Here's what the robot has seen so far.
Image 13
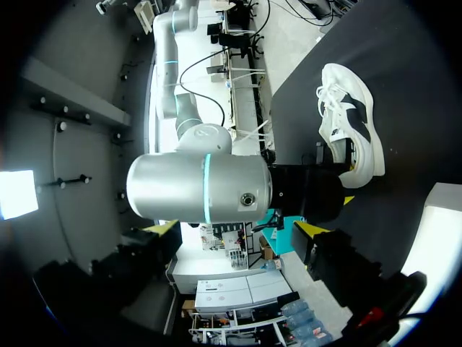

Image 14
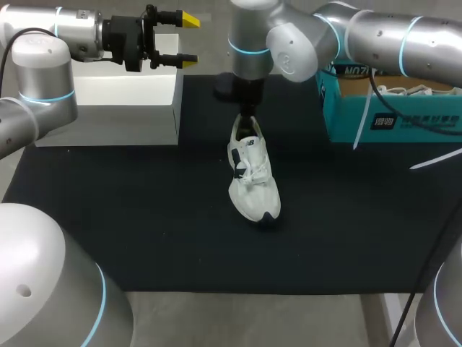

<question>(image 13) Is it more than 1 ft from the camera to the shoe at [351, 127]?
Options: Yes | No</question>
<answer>No</answer>
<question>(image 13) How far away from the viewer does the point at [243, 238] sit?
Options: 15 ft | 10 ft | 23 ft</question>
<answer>10 ft</answer>
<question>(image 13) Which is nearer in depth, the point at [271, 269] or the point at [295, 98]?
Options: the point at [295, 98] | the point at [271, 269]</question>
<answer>the point at [295, 98]</answer>
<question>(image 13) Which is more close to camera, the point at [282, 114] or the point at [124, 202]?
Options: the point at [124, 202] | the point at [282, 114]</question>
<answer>the point at [282, 114]</answer>
